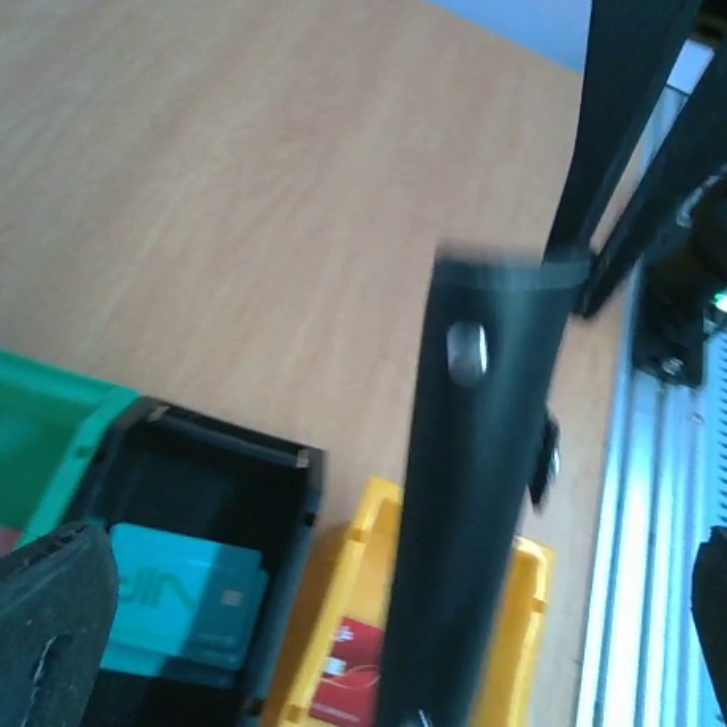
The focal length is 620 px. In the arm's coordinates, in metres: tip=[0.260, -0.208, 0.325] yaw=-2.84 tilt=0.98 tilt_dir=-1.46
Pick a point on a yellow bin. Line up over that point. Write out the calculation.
Yellow bin: pixel (349, 572)
Spot straight below the gripper: (268, 639)
Offset right in the image: about 0.039 m
Offset up in the image: about 0.033 m
Image right, in the arm's axes = (cos(yaw), sin(yaw)) = (cos(-2.84), sin(-2.84)) = (-0.955, -0.297)
Image up, in the arm's axes = (-sin(yaw), cos(yaw)) = (0.297, -0.955)
Move = offset right * image right + offset up * image up = 0.039 * (-0.955, -0.297) + 0.033 * (0.297, -0.955) = (-0.027, -0.043) m
Target = tip + move = (0.260, -0.208) + (-0.027, -0.043) = (0.233, -0.251) m
Length of the move = sqrt((-0.027)^2 + (-0.043)^2) = 0.051 m
Lined up to begin with (within 0.02 m)? 0.051 >= 0.02, so no
